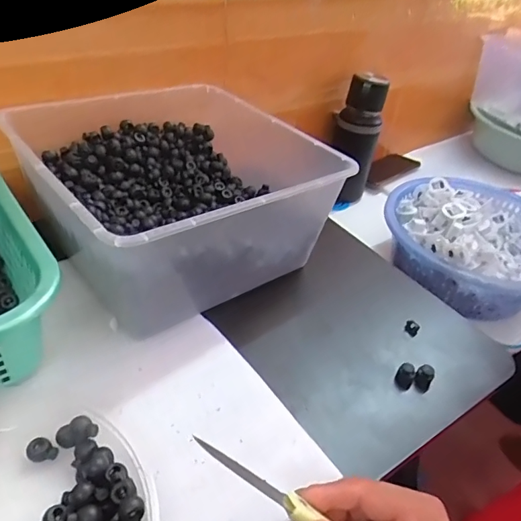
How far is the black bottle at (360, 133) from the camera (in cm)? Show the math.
Opposite edges: (366, 72), (340, 210)
Physical size ≈ 25.3 cm
Size in pixels = sqrt((366 - 340)^2 + (210 - 72)^2) = 140 px
Focal length ≈ 470 px
Depth = focal length * physical size / size in pixels = 470 * 25.3 / 140 = 84.9 cm
